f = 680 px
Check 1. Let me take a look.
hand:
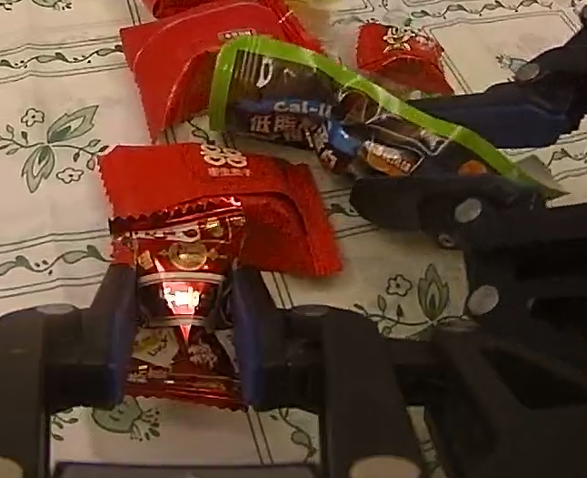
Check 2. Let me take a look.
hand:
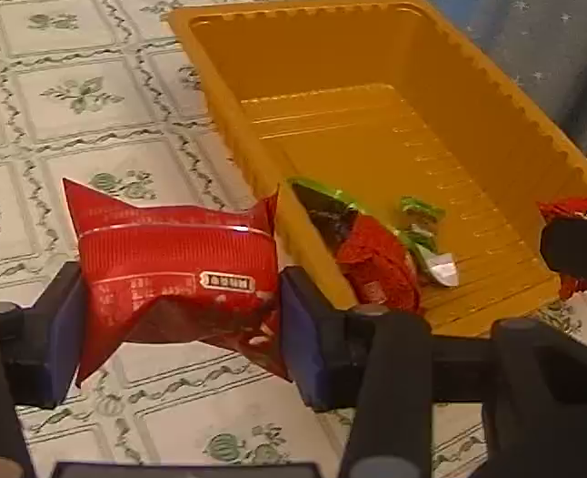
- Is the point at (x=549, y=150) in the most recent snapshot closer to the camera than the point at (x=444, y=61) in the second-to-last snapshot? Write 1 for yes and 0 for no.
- 0
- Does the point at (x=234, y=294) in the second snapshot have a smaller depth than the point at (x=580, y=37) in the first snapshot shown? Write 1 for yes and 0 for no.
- 1
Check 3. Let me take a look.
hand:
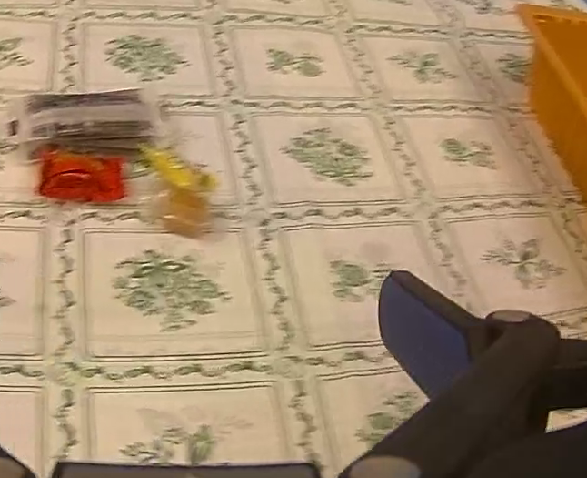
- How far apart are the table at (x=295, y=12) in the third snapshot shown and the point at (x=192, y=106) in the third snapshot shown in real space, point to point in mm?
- 134 millimetres
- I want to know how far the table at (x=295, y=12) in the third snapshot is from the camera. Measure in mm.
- 483 millimetres
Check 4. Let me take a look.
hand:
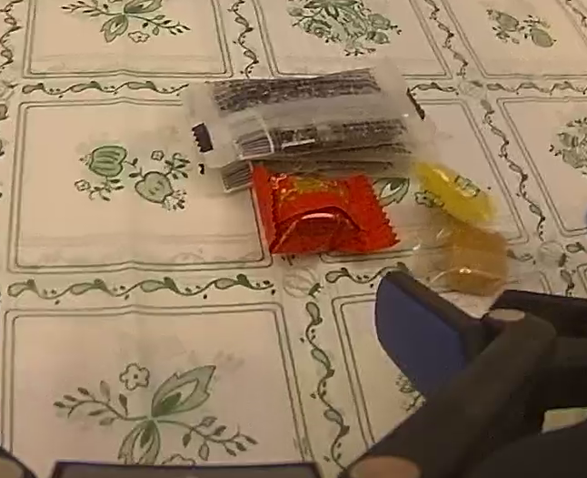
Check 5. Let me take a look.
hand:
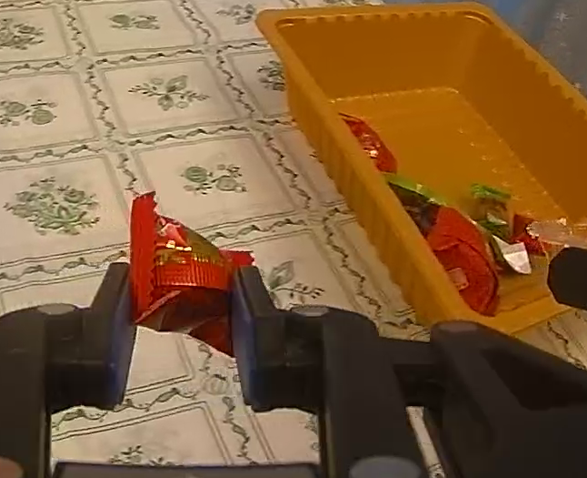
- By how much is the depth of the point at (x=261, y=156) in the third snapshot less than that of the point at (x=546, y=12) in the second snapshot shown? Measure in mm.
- 753 millimetres
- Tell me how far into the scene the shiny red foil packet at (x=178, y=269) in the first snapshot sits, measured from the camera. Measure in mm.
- 153 millimetres
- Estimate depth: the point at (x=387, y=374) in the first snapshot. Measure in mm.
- 88 millimetres
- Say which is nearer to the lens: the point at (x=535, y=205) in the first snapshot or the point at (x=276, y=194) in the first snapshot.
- the point at (x=535, y=205) in the first snapshot
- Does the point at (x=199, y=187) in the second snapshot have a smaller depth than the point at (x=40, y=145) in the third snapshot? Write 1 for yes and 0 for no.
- 0
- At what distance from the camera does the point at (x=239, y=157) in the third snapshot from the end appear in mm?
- 385 millimetres
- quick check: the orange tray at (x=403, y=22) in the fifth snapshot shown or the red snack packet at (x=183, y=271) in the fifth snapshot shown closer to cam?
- the red snack packet
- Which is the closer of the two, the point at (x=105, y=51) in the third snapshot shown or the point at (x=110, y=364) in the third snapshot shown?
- the point at (x=110, y=364) in the third snapshot shown
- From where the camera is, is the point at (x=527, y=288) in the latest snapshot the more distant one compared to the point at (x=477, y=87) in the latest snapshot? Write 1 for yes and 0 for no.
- 0
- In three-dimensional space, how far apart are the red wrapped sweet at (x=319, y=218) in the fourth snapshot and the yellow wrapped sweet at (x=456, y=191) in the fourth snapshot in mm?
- 58 millimetres
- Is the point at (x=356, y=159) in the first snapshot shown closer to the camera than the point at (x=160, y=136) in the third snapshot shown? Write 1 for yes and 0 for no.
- 1
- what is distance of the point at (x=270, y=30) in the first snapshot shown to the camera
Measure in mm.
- 225 millimetres
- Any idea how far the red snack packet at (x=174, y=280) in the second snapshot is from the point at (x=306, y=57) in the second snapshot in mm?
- 366 millimetres
